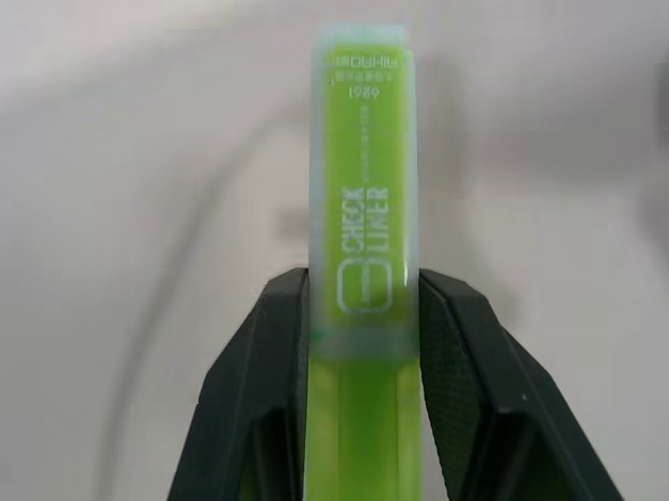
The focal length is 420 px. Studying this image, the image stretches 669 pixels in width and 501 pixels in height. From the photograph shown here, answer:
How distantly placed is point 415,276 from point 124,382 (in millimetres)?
122

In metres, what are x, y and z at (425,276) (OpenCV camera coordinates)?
(0.020, 0.006, 0.091)

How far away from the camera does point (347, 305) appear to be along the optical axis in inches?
3.57

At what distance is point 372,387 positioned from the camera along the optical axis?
0.090 meters

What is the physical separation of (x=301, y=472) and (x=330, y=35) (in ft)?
0.308

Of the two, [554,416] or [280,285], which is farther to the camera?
[280,285]

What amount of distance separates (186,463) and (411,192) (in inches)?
2.70

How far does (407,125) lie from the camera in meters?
0.097

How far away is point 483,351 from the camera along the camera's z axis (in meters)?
0.066

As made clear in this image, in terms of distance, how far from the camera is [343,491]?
9.1 centimetres

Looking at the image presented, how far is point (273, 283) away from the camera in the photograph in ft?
0.289

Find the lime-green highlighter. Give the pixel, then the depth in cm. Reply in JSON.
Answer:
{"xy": [362, 208], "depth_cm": 9.4}

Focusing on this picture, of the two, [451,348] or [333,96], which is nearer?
[451,348]

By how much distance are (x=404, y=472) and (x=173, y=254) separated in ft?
0.380

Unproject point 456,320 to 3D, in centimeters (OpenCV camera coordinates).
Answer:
(2.1, 1.2, 7.3)

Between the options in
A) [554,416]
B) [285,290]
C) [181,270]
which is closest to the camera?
[554,416]

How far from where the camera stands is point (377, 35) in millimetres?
100

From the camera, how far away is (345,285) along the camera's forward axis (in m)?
0.091
